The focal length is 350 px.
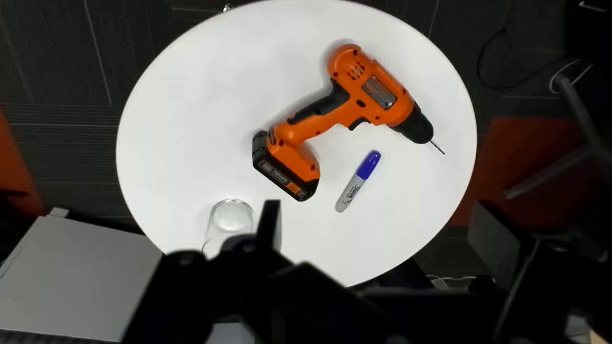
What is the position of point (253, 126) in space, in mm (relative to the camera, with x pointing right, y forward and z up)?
(-84, 533, 70)

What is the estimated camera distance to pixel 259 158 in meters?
0.479

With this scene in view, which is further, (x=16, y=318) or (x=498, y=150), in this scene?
(x=498, y=150)

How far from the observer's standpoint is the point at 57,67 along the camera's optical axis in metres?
1.151

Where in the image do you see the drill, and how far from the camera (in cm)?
(351,107), 48.0 cm

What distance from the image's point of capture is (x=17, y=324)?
1.069 metres

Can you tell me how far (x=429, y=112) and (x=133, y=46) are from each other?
1013 mm

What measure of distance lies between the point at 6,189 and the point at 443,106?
5.396 feet

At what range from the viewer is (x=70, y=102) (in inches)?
48.13

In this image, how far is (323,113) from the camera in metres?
0.480

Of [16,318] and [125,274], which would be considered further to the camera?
[125,274]

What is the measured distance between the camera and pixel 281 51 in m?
0.473

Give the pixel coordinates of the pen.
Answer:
(358, 181)

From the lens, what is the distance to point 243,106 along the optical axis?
51.2 centimetres

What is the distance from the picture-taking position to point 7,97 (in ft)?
3.900

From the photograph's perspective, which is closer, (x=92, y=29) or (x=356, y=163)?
(x=356, y=163)

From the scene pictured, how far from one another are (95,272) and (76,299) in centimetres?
12.2

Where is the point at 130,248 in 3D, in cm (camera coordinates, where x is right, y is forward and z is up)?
(-73.2, 144.1, -31.2)

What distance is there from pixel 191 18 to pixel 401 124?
0.898 meters
